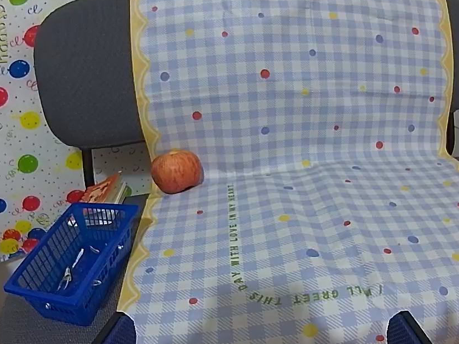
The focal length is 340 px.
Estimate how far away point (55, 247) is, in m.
0.38
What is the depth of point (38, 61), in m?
0.45
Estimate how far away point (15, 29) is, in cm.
44.5
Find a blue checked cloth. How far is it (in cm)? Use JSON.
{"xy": [332, 215], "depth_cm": 45.1}
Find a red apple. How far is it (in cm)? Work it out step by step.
Position in the image: (177, 173)
Edge pixels: (153, 179), (199, 161)
Apparent size = √((199 - 153)² + (179 - 161)²) = 49 px
Actual size ≈ 8.0 cm
Distance = focal length · actual size / apparent size = 340 · 8.0 / 49 = 55.5 cm
